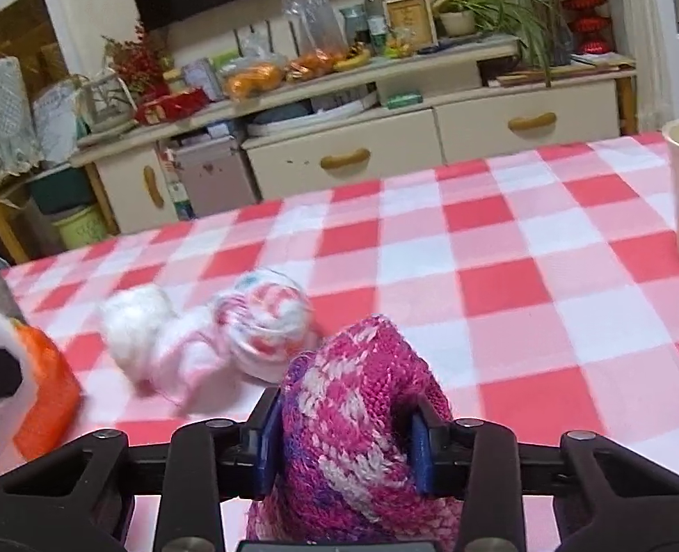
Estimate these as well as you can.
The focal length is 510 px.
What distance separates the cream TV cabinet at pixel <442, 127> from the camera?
About 133.6 centimetres from the camera.

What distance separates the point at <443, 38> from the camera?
About 134.5 centimetres from the camera.

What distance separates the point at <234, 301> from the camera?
About 29.1 centimetres from the camera.

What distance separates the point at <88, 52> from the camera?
About 159.1 centimetres from the camera.

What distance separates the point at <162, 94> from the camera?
About 156.3 centimetres from the camera.

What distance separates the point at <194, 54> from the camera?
About 158.4 centimetres from the camera.

